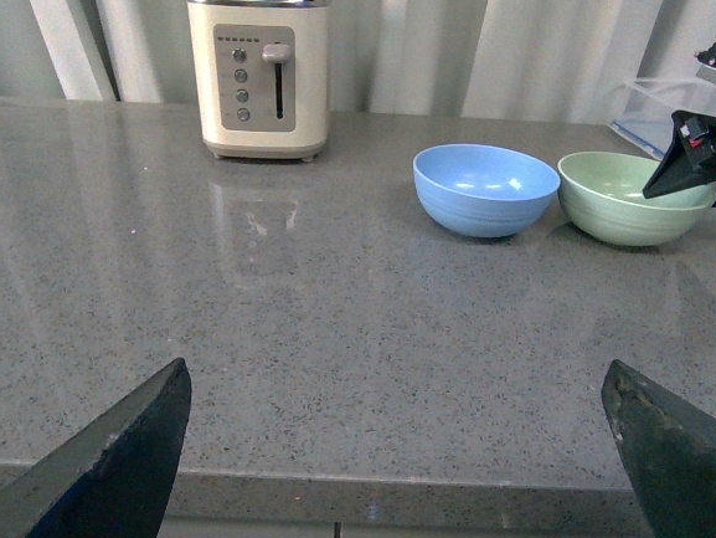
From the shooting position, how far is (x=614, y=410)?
0.321ft

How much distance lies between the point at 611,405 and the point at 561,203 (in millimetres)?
421

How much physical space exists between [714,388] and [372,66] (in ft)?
2.127

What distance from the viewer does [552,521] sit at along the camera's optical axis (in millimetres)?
259

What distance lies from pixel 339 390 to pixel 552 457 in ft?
0.401

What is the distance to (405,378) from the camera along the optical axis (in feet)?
1.008

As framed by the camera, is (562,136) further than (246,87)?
Yes

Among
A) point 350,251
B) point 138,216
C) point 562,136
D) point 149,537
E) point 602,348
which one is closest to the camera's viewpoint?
point 149,537

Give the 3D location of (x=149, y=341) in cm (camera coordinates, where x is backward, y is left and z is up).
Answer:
(-32.4, 13.8, -4.8)

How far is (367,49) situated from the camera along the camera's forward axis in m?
0.772

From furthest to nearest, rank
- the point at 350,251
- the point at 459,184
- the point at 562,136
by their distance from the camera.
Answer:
the point at 562,136 > the point at 459,184 > the point at 350,251

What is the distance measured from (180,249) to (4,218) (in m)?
0.190

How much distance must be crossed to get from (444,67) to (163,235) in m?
0.558

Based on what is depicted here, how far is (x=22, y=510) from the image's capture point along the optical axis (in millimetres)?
60

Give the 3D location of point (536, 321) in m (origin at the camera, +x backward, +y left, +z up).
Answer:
(-0.365, -0.131, -0.038)

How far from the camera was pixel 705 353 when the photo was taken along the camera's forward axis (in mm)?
344

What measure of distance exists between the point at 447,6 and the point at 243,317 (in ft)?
1.999

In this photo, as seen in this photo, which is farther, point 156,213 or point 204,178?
point 204,178

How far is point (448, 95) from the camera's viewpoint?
83.1 centimetres

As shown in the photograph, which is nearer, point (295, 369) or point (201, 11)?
point (295, 369)

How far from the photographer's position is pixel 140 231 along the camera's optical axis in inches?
17.86

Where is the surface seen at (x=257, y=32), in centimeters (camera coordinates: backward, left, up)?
(-50.8, 10.4, 24.3)

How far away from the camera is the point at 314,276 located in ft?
1.317
